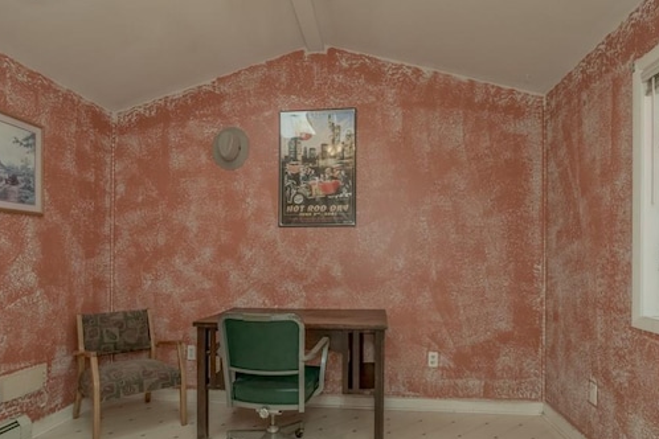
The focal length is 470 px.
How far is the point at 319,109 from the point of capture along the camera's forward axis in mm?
3804

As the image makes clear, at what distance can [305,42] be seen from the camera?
3.67m

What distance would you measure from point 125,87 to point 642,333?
372 centimetres

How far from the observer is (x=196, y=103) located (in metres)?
3.89

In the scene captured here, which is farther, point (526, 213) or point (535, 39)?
point (526, 213)

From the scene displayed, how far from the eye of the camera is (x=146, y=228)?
3859 millimetres

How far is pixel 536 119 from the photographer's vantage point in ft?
12.1

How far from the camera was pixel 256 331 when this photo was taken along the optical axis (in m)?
2.48

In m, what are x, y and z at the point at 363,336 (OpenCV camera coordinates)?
(0.25, 0.89, 3.53)

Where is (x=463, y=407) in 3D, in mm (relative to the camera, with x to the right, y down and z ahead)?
(1027, 1450, 3604)

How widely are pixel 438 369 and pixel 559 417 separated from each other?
2.78ft

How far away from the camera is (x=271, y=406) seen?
2.50 m

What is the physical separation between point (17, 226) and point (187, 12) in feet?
5.68

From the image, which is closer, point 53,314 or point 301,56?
point 53,314

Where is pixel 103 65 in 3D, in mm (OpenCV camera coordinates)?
(-1583, -1079, 3205)

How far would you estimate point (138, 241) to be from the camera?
3.85 metres

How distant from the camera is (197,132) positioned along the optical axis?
3.88 m

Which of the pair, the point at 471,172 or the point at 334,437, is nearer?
the point at 334,437

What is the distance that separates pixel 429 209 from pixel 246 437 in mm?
2113

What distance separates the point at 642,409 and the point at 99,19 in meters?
3.55

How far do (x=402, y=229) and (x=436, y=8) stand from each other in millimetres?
1591
